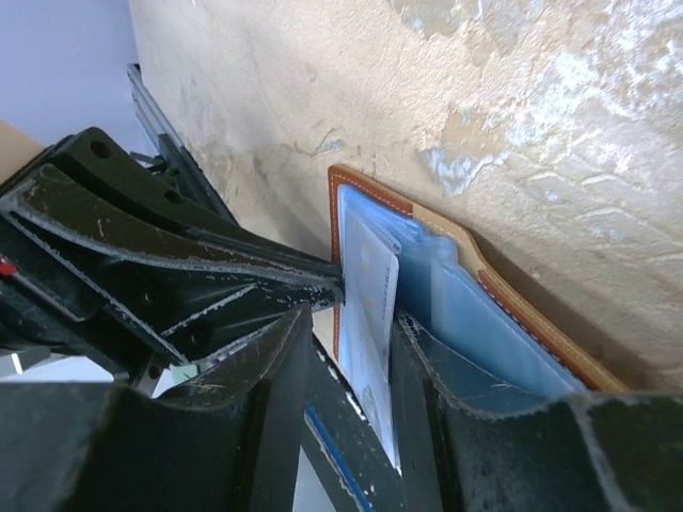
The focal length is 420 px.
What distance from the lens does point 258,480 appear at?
67 mm

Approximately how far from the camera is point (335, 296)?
17.7 centimetres

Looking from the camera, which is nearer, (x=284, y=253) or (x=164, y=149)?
(x=284, y=253)

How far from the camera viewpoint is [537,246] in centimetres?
10.4

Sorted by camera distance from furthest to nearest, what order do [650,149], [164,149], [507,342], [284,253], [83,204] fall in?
1. [164,149]
2. [284,253]
3. [83,204]
4. [507,342]
5. [650,149]

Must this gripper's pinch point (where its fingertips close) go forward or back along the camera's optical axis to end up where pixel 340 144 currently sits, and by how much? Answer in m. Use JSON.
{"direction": "forward", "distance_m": 0.020}

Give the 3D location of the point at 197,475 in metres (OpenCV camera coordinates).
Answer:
(-0.018, 0.025, 0.050)

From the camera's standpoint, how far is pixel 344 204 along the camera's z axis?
0.514 ft

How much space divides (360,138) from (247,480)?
0.12 metres

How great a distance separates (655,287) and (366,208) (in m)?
0.09

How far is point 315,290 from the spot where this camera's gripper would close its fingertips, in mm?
29

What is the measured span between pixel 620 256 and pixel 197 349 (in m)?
0.17

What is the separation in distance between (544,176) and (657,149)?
0.02 meters

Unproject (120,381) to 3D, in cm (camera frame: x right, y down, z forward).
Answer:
(-9.9, 5.1, 18.0)

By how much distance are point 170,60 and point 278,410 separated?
401mm

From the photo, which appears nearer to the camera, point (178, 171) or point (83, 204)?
point (83, 204)

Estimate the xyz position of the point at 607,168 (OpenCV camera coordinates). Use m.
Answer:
(0.052, -0.019, 0.084)

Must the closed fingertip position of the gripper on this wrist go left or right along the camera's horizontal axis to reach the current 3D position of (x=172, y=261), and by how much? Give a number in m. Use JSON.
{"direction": "left", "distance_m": 0.065}

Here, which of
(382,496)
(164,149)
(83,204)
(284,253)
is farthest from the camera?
(164,149)

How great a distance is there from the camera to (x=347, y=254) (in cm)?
16.6

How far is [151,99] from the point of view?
1.695ft

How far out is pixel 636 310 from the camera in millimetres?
87

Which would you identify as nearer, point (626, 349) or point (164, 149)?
point (626, 349)

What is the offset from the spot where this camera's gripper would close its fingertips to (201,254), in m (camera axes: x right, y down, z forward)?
(-0.056, -0.021, 0.013)

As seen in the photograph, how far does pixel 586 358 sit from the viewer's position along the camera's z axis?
9.4 centimetres

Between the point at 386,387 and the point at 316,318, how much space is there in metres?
0.09

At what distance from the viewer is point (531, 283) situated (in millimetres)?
108
